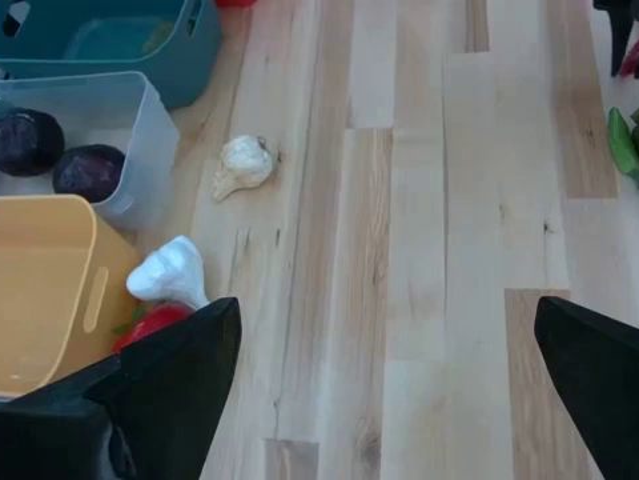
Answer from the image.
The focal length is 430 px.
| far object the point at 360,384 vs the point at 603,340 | point at 360,384 |
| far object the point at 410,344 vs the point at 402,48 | point at 402,48 |
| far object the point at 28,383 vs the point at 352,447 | point at 28,383 |
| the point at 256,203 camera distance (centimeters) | 38 |
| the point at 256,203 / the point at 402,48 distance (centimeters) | 21 |
